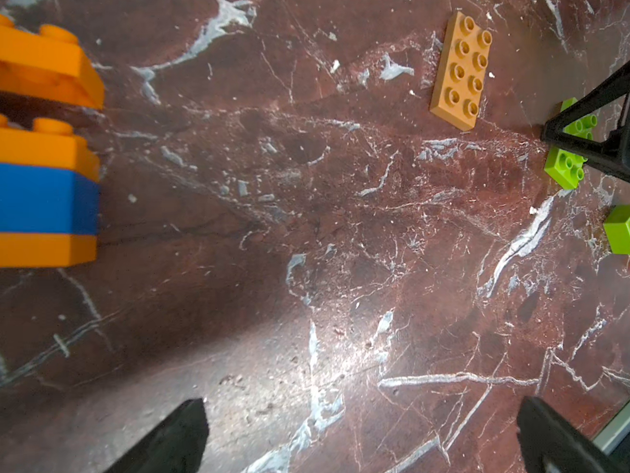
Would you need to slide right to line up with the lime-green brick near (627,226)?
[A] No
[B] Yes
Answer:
B
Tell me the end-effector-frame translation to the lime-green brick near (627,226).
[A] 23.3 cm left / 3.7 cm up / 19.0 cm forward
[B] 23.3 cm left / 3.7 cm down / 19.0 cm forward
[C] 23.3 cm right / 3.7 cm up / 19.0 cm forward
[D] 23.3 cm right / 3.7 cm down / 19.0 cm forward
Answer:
D
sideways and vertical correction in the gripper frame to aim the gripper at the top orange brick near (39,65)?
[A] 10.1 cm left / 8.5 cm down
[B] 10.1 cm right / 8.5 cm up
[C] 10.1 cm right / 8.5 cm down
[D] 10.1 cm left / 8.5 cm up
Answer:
D
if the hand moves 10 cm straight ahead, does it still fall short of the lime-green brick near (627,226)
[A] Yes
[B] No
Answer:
A
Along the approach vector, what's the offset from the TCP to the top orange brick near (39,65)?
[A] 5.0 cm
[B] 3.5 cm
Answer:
A
